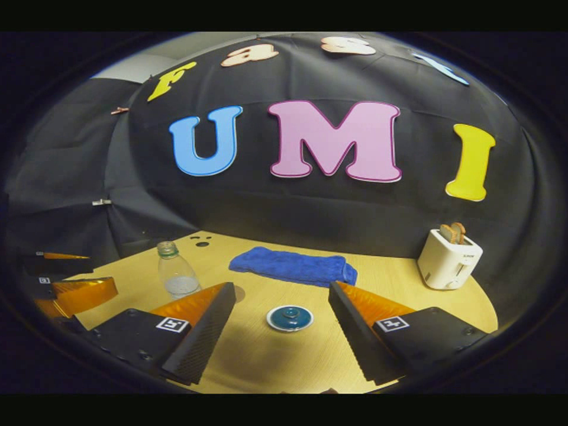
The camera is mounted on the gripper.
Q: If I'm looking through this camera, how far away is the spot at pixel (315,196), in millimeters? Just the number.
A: 550
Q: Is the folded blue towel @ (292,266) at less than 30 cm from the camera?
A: nope
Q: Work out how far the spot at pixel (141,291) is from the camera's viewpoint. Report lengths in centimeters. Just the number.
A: 37.5
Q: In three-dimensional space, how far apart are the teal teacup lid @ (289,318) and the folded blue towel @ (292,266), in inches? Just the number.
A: 8.3
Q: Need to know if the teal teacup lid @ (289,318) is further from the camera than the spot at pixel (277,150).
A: nope
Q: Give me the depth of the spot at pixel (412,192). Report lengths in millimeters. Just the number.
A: 449
